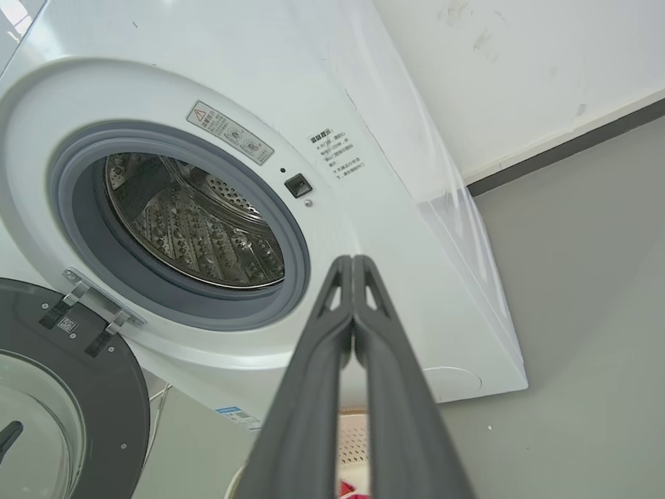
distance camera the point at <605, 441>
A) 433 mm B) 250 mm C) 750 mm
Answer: A)
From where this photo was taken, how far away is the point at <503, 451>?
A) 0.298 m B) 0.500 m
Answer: B)
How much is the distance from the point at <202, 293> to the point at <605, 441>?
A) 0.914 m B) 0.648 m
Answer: B)
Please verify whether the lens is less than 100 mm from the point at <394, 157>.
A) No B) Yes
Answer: A)
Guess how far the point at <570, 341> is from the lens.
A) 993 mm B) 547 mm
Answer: B)
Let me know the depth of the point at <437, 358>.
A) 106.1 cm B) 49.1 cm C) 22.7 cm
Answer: B)
